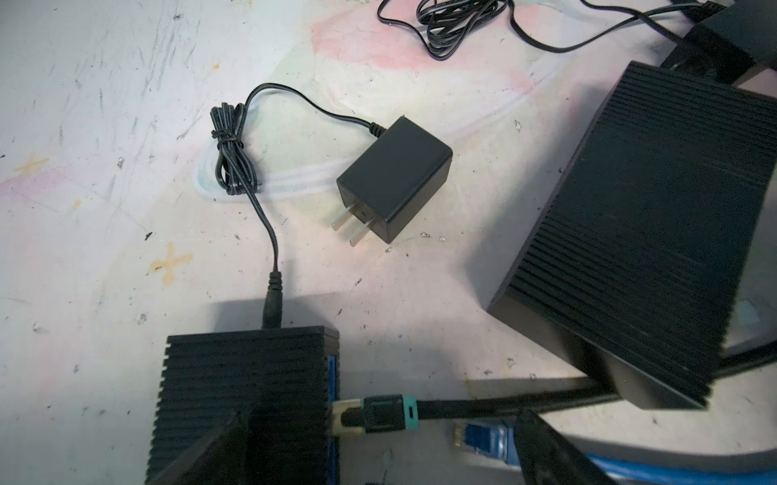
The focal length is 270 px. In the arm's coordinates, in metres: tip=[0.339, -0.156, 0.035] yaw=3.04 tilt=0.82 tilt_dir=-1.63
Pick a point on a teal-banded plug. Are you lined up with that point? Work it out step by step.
Teal-banded plug: at (385, 413)
Spot straight below the gripper: (376, 417)
Offset right in the image ≈ 0.003 m
Offset up in the image ≈ 0.001 m
Image right, in the arm's axes = (cos(yaw), sin(yaw)) = (cos(3.04), sin(3.04)) = (-0.995, 0.101)
Image up, in the arm's axes = (-sin(yaw), cos(yaw)) = (-0.101, -0.995)
Move = offset right · image right + offset up · image up = 0.003 · (-0.995, 0.101) + 0.001 · (-0.101, -0.995) = (-0.003, -0.001) m
Target = tip + move = (0.339, -0.156) + (-0.003, -0.001) = (0.336, -0.157) m
Distance to move = √((-0.003)² + (-0.001)²) = 0.003 m
Lined up (within 0.02 m)? 0.003 < 0.02, so yes
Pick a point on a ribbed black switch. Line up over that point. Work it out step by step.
Ribbed black switch: at (244, 378)
Spot straight below the gripper: (376, 417)
Offset right in the image ≈ -0.051 m
Offset up in the image ≈ 0.014 m
Image right, in the arm's axes = (cos(yaw), sin(yaw)) = (cos(3.04), sin(3.04)) = (-0.995, 0.101)
Image up, in the arm's axes = (-sin(yaw), cos(yaw)) = (-0.101, -0.995)
Move = offset right · image right + offset up · image up = -0.051 · (-0.995, 0.101) + 0.014 · (-0.101, -0.995) = (0.049, -0.019) m
Target = tip + move = (0.339, -0.156) + (0.049, -0.019) = (0.388, -0.175) m
Distance to move = √(0.049² + (-0.019)²) = 0.053 m
Already lined up (within 0.02 m)? 0.053 ≥ 0.02, so no
